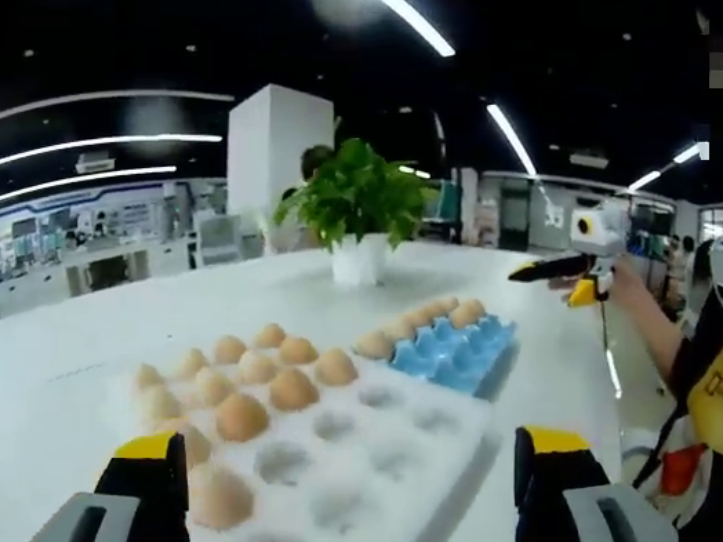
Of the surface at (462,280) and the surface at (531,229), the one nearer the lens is the surface at (462,280).
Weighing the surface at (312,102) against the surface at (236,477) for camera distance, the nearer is the surface at (236,477).
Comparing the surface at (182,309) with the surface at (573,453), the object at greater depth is the surface at (182,309).
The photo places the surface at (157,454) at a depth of 6.5 cm.
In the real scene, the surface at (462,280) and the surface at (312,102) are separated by 353.6 cm, point to point.
